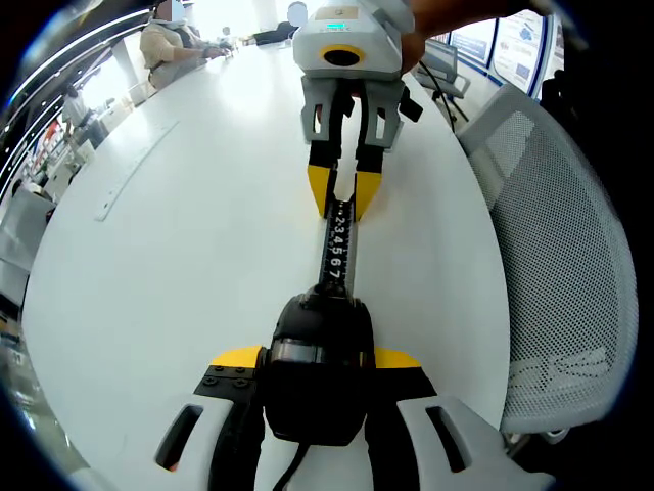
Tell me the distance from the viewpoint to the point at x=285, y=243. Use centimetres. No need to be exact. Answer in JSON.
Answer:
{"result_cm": 20}
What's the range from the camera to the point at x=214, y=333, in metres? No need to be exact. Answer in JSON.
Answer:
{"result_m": 0.16}
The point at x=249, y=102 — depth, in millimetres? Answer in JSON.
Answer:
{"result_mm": 358}
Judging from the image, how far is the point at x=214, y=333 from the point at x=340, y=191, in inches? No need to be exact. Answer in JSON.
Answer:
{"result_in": 7}
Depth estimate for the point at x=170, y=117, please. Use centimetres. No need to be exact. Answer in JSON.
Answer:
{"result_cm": 39}
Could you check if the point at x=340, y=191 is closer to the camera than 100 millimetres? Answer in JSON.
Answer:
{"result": false}
